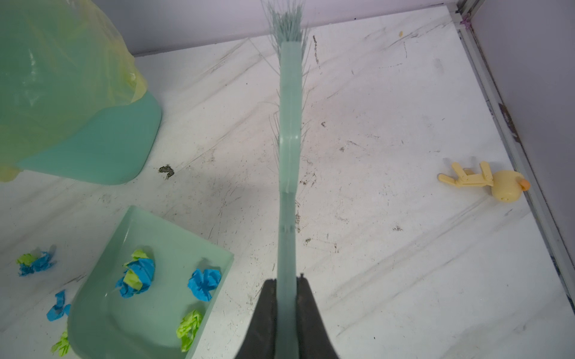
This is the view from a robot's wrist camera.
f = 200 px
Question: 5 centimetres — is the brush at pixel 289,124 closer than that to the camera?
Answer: no

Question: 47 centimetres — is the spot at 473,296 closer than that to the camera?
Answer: yes

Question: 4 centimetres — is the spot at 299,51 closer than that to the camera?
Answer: no

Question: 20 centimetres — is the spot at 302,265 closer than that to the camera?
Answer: no

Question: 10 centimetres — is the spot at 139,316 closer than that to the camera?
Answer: no

